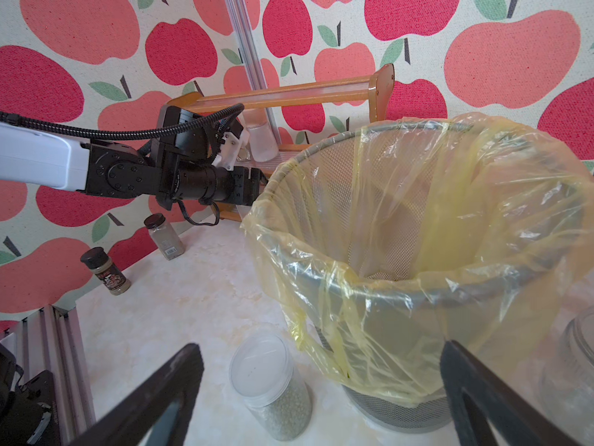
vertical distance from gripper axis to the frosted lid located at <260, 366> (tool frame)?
down 16.0 centimeters
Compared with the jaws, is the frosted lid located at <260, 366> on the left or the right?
left
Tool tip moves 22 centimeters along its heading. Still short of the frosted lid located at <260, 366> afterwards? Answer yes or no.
no
